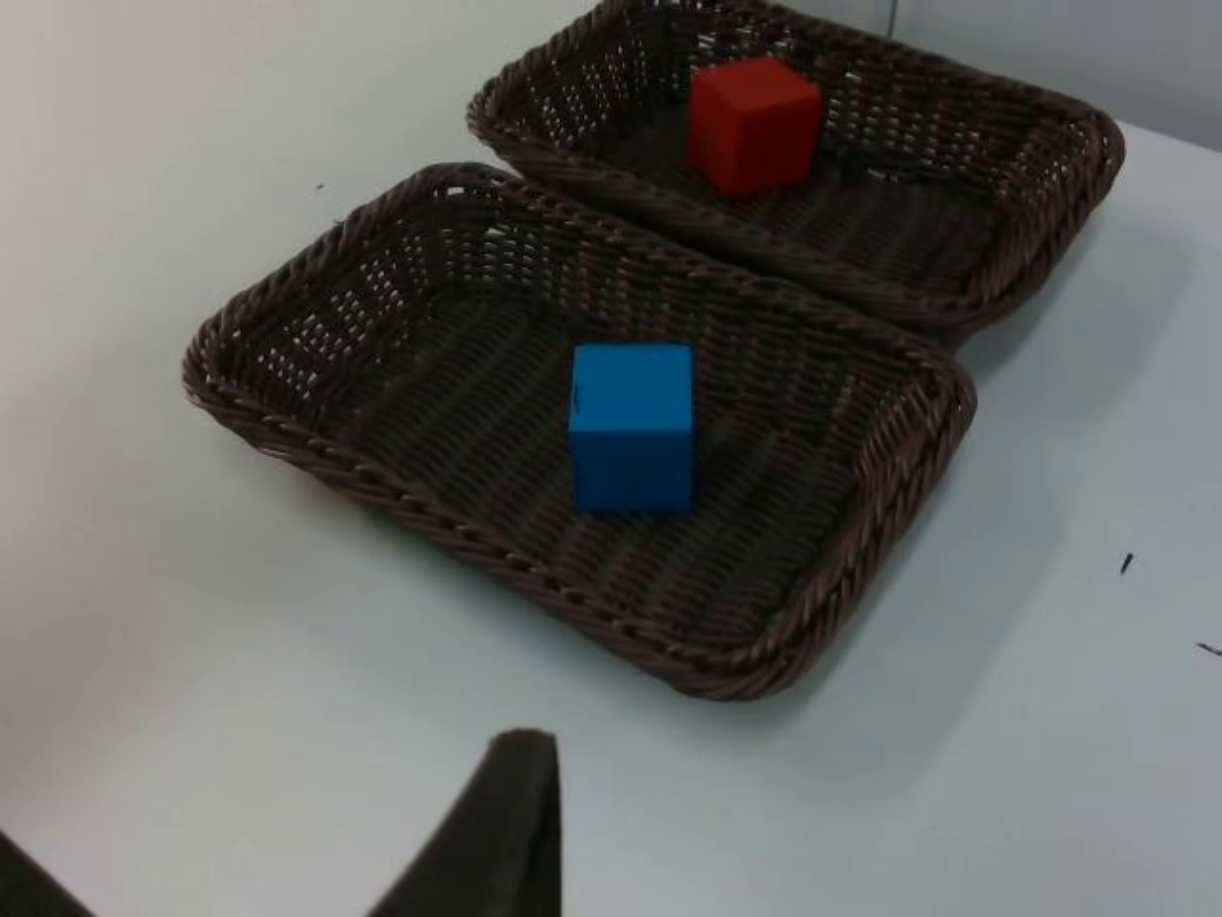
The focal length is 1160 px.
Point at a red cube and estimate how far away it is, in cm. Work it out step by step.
Location: (758, 123)
Edge pixels: (756, 58), (756, 193)
Apparent size = 193 - 58 = 135 px
Actual size ≈ 6.9 cm
Distance = focal length × actual size / apparent size = 1160 × 6.9 / 135 = 59.3 cm
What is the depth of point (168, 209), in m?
0.656
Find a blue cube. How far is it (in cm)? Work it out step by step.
Location: (634, 425)
Edge pixels: (632, 342), (632, 512)
Apparent size = 512 - 342 = 170 px
Actual size ≈ 7.1 cm
Distance = focal length × actual size / apparent size = 1160 × 7.1 / 170 = 48.4 cm
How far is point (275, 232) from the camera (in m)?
0.641
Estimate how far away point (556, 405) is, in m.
0.531
